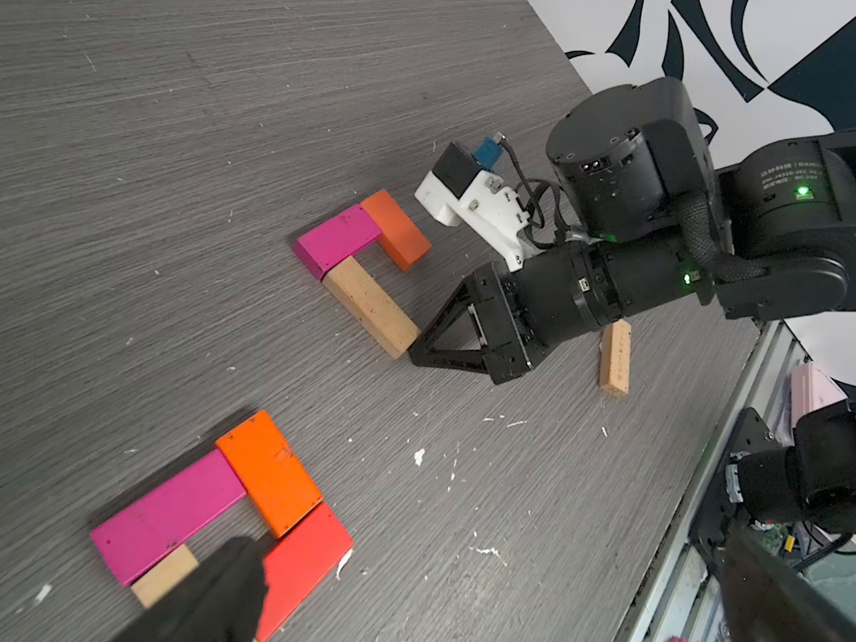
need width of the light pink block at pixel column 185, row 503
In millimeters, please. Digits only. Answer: 29
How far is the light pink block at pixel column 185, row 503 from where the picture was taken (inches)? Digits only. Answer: 9.4
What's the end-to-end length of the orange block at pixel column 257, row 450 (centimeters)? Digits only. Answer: 5.9
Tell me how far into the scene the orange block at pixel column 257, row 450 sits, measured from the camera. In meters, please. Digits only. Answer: 0.266
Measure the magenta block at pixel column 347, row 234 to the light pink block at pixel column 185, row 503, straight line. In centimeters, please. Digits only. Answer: 19.0
